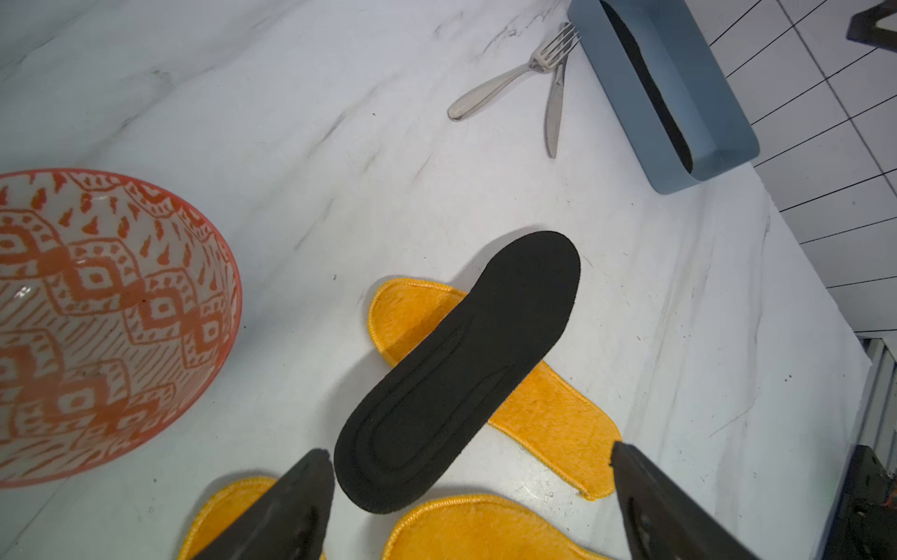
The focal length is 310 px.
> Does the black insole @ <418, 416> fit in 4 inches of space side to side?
Yes.
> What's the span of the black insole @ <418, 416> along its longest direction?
Approx. 9.3 inches.
